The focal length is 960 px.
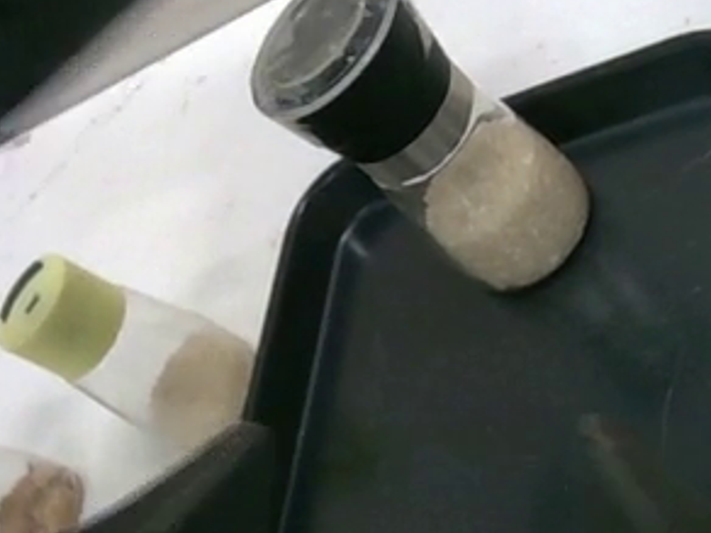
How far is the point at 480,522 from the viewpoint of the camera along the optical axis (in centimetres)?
34.4

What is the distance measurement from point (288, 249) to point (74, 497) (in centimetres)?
18.6

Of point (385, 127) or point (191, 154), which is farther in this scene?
point (191, 154)

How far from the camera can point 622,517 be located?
0.101 meters

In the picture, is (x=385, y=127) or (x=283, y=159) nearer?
(x=385, y=127)

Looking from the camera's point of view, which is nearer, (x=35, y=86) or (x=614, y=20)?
(x=35, y=86)

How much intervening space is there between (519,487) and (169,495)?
250 mm

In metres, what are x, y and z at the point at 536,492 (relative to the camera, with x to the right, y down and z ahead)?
(0.065, 0.081, 0.335)

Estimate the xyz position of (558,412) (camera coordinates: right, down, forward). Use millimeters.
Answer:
(75, 54, 345)

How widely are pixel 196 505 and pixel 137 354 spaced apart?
0.335 m

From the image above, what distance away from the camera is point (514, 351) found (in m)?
0.373

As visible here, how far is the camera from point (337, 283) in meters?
0.467

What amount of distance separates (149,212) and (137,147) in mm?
78

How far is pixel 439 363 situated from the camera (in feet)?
1.302

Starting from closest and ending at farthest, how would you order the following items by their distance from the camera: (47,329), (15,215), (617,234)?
1. (617,234)
2. (47,329)
3. (15,215)

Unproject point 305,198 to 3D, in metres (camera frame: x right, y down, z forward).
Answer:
(-0.023, -0.033, 0.476)

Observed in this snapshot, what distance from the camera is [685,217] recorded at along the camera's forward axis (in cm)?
34.8

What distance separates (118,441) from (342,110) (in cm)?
29.3

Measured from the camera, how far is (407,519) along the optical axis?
1.207 feet

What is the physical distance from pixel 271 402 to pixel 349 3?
19.0 cm

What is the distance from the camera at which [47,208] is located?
0.743 m

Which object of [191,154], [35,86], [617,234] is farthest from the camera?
[191,154]

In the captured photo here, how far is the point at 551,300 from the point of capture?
14.70 inches
